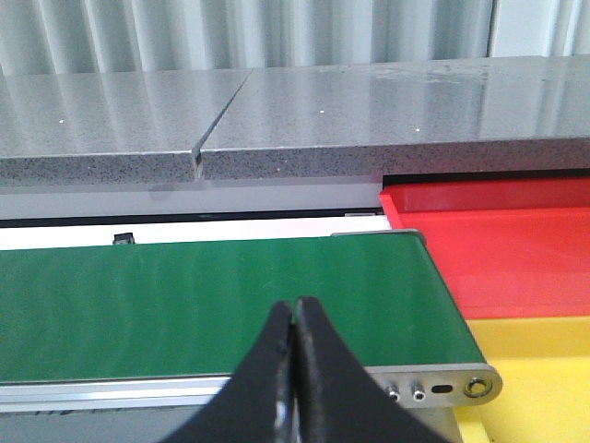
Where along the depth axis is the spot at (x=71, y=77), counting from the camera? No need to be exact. The spot at (x=71, y=77) has a depth from the camera of 1.03 m.
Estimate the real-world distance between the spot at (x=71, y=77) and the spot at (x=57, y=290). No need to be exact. Straight-line distance, the spot at (x=71, y=77) to the spot at (x=57, y=290): 0.84 m.
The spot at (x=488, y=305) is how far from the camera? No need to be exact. In camera coordinates, the spot at (x=488, y=305) has a depth of 0.40 m.
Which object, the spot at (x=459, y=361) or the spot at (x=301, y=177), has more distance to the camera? Between the spot at (x=459, y=361) and the spot at (x=301, y=177), the object deeper in the scene is the spot at (x=301, y=177).
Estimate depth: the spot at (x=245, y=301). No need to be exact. From the lens, the spot at (x=245, y=301) is about 0.31 m away.
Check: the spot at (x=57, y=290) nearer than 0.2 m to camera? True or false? False
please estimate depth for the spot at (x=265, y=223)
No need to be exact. From the lens, the spot at (x=265, y=223) is about 0.56 m away.
